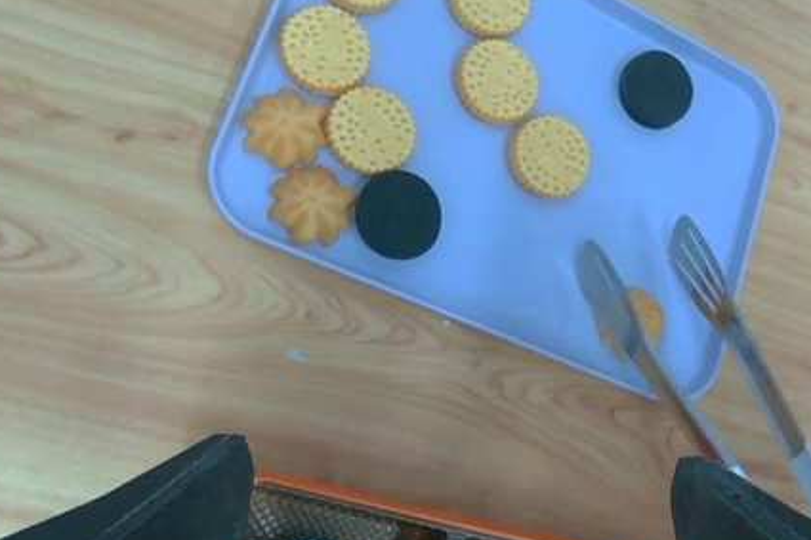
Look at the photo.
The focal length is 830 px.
**Question:** If the goal is to move the gripper toward the golden cookie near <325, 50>, is the correct sideways direction left or right?
**Answer:** left

**Question:** i want the golden cookie near <325, 50> where the lilac tray near <495, 279> is. how far left/right, up/down and forward/back in camera terms? Report lengths in inches. Count right and down and forward as positive.
**Answer:** +3.5, +4.6, +1.1

